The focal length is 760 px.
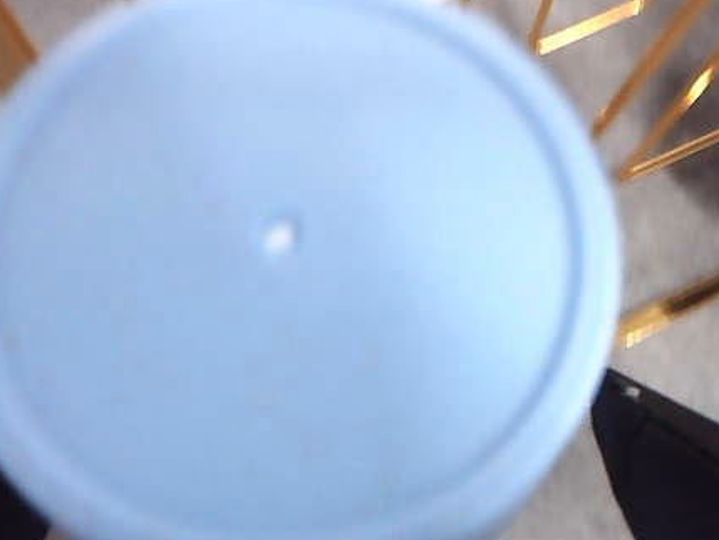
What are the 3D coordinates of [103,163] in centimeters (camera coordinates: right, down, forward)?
(-2.4, -1.0, 7.2)

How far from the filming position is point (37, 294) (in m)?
0.067

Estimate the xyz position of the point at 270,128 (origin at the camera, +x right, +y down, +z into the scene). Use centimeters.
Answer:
(-0.9, -1.4, 7.3)

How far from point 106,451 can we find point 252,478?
0.012 metres

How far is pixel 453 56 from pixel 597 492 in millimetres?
160

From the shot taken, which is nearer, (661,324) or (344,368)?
(344,368)

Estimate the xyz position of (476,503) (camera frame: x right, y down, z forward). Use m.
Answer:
(0.009, 0.019, 0.061)

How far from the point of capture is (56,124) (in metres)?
0.073

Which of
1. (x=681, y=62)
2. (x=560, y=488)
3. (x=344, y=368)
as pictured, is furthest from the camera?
(x=681, y=62)

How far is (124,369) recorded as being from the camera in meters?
0.064

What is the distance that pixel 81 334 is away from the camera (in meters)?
0.065

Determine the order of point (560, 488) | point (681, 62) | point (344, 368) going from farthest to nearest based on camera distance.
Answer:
point (681, 62) → point (560, 488) → point (344, 368)

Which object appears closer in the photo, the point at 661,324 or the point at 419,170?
the point at 419,170

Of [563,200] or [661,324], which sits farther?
[661,324]

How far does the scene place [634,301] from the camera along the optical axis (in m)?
0.221

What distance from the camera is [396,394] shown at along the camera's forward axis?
0.064m

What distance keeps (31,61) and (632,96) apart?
19.3 cm

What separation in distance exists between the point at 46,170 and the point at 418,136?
0.035 m

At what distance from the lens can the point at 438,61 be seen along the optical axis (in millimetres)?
76

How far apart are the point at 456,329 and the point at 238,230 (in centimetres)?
2.1

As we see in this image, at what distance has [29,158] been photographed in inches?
2.82

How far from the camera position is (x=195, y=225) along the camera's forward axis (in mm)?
69
